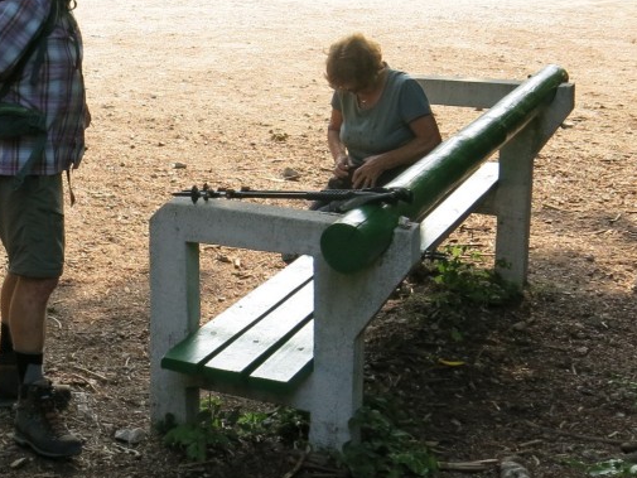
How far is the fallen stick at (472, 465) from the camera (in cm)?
362.3
